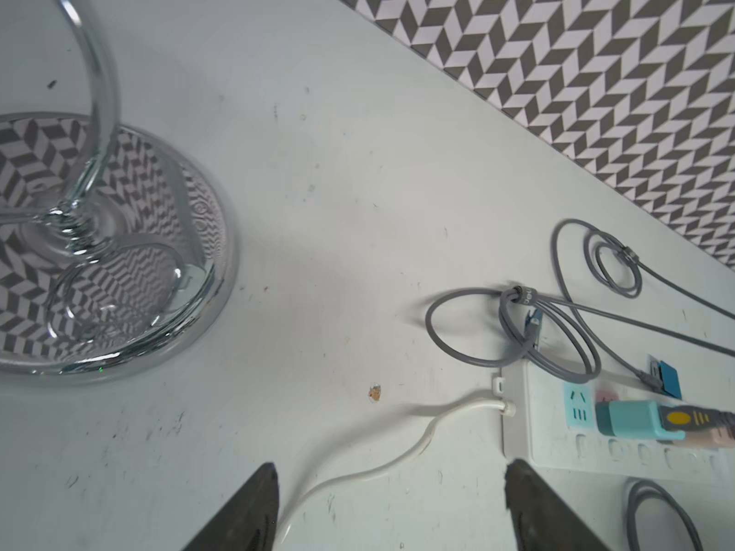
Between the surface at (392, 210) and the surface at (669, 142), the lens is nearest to the surface at (392, 210).
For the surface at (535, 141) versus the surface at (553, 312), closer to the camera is the surface at (553, 312).
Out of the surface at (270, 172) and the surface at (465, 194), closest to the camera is the surface at (270, 172).
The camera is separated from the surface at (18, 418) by 15.5 cm.
